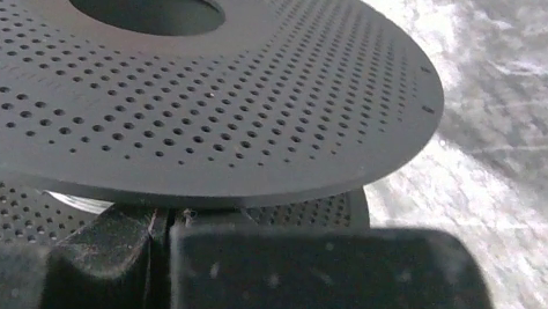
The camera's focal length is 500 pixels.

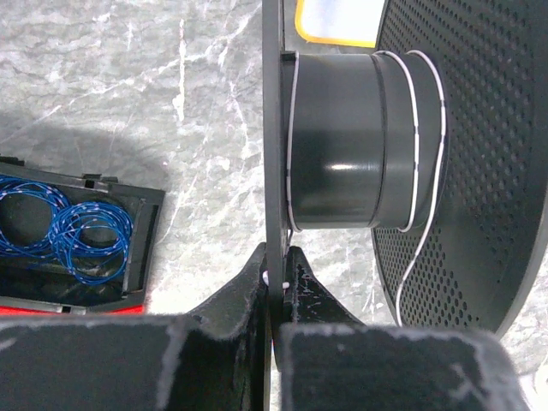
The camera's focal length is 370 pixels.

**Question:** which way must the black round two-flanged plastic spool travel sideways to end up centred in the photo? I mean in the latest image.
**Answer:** left

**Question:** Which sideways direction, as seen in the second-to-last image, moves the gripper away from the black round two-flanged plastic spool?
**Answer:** right

